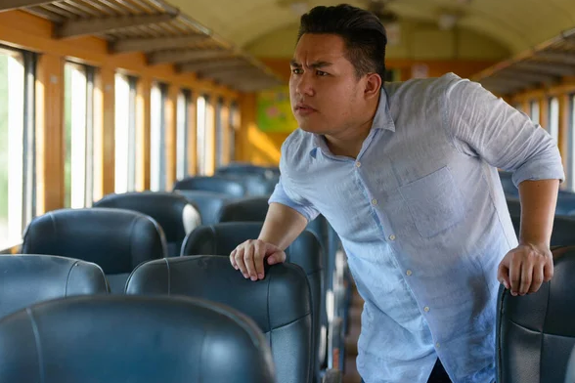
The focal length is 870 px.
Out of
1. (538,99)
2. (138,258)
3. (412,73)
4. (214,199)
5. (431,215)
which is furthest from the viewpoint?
(412,73)

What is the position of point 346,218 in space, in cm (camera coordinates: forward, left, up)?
(237, -16, -7)

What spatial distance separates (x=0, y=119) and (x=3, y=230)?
0.84 metres

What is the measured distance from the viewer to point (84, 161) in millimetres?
8628

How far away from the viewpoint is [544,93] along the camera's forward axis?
15.7m

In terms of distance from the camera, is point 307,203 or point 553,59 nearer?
point 307,203

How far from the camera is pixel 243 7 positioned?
16.1m

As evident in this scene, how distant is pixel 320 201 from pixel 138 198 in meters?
3.27

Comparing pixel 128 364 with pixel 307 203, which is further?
pixel 307 203

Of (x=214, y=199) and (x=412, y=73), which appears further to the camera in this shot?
(x=412, y=73)

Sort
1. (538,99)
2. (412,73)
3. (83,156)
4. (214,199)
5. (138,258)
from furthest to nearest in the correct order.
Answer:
(412,73), (538,99), (83,156), (214,199), (138,258)

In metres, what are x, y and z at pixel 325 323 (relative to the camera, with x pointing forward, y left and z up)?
(4.45, -0.19, -0.68)

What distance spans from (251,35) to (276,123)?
213cm

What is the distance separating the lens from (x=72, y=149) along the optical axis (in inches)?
330

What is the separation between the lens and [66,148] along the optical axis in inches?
306

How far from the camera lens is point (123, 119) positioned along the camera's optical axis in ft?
33.8

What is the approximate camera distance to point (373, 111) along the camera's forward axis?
2276 millimetres

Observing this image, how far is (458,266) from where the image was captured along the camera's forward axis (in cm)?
225

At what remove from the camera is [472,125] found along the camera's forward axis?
217 cm

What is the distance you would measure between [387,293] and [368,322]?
0.57 feet

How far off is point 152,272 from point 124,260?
4.83 feet

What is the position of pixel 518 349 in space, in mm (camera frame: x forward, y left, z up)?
(2353, -625, -427)

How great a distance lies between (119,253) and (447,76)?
223 centimetres
